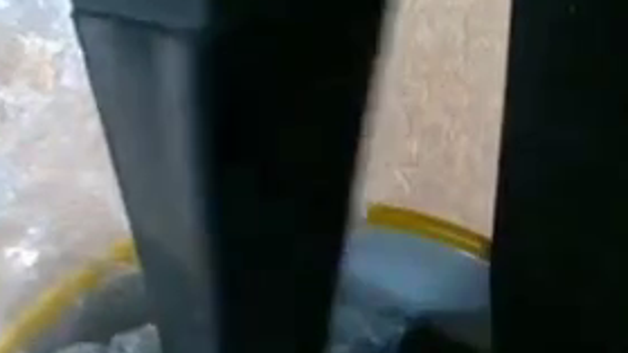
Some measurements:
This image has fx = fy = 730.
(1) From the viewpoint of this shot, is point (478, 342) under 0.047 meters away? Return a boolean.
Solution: false
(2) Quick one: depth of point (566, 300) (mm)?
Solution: 75 millimeters.
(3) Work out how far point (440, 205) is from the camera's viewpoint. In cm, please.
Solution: The camera is 19.0 centimeters from point (440, 205).
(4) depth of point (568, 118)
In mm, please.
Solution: Approximately 76 millimeters.
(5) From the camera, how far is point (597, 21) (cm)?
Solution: About 7.2 centimeters.
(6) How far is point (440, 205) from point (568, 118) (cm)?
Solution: Around 11.5 centimeters, point to point.
